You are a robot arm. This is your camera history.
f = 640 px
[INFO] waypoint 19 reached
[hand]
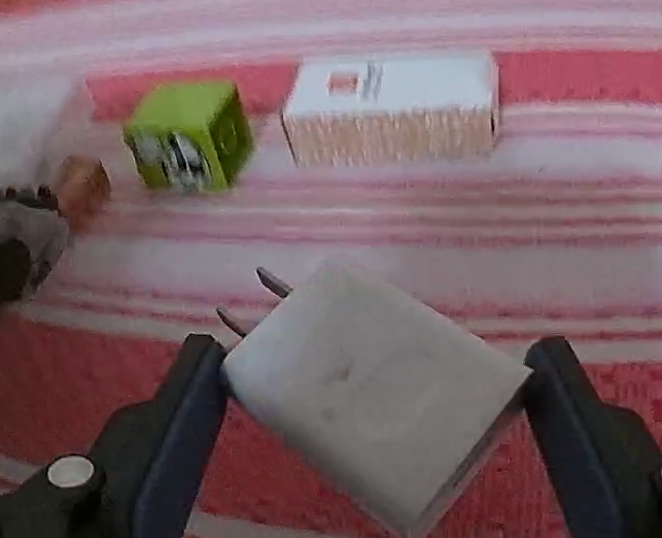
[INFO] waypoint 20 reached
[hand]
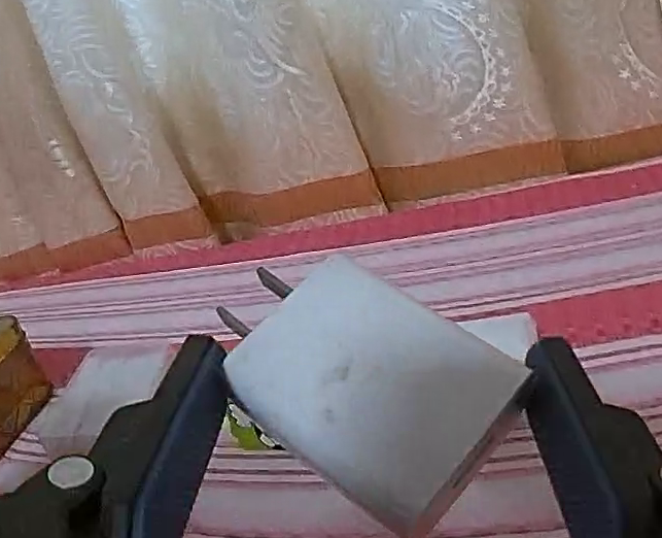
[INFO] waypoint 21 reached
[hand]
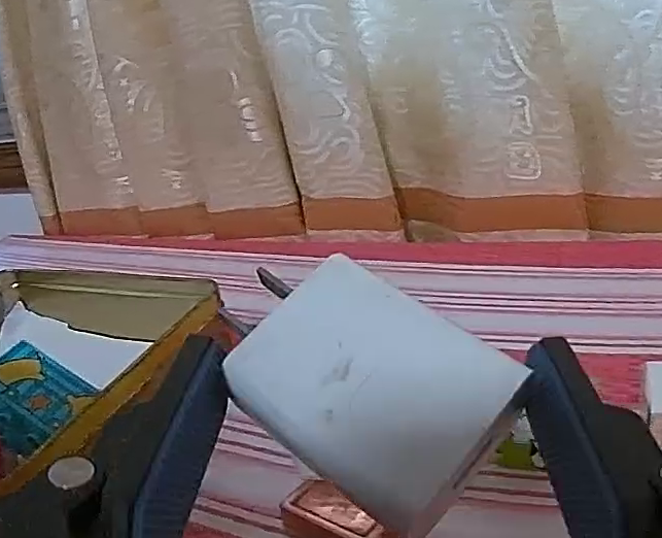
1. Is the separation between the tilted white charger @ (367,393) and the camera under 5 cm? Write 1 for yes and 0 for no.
0
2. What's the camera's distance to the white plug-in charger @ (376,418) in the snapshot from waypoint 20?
10.5 cm.
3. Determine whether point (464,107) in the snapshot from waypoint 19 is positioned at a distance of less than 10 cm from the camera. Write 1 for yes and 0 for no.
0
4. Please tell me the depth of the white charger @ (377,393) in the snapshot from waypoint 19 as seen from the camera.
10.9 cm.
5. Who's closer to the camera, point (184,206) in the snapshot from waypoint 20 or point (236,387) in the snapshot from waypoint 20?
Point (236,387) in the snapshot from waypoint 20.
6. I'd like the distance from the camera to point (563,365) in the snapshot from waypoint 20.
10.1 cm.
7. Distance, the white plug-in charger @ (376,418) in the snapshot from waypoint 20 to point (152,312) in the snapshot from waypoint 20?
39.0 cm.
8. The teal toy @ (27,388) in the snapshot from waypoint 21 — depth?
25.9 cm.
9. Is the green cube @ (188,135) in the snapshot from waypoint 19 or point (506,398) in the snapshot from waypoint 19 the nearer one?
Point (506,398) in the snapshot from waypoint 19.
